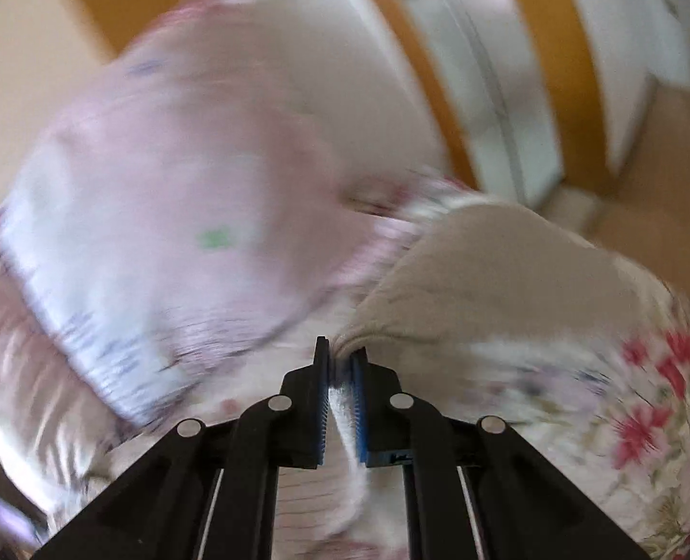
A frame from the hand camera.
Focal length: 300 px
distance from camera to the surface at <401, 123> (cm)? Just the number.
42.2
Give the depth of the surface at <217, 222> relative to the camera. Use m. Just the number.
0.240
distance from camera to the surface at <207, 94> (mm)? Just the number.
211
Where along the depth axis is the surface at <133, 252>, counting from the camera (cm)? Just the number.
22.1
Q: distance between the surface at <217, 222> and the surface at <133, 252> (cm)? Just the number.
8.9
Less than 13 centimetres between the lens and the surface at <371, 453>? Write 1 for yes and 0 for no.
1
